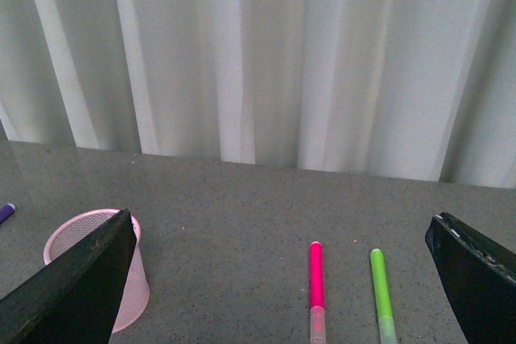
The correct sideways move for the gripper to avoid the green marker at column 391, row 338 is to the left.
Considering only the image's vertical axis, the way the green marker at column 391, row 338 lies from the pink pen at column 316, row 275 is down.
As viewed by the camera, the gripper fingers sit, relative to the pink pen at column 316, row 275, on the left.
